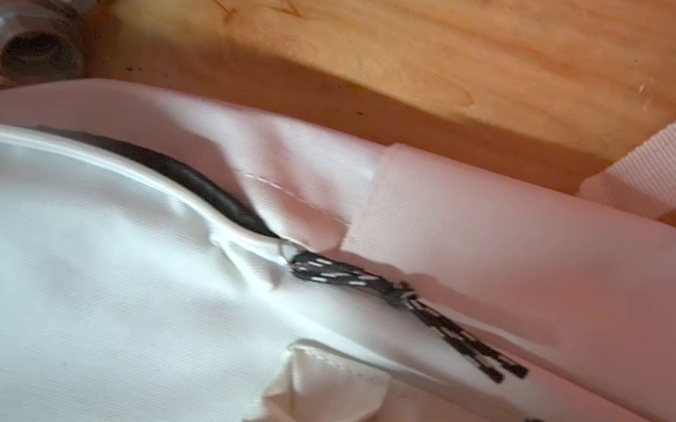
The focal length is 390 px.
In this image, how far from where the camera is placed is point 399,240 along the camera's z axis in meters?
0.135

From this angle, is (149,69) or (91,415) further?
(149,69)

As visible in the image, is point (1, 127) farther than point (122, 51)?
No

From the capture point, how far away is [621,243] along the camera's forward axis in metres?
0.115

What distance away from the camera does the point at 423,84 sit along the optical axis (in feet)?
0.622

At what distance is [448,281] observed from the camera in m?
0.127

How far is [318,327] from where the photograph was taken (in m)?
0.144

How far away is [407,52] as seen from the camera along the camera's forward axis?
196mm

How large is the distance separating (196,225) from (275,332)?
4.6 cm

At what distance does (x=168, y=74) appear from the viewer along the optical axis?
24.2 centimetres

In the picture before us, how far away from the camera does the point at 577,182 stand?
156mm

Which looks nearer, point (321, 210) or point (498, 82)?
point (321, 210)

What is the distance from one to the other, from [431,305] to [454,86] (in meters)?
0.107

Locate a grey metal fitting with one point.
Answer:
(22, 38)

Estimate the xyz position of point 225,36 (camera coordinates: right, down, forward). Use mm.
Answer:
(-62, -93, 235)

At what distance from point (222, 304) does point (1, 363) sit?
6.8 cm

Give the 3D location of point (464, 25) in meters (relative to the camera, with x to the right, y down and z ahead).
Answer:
(0.064, -0.087, 0.189)

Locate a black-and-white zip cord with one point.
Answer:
(393, 299)
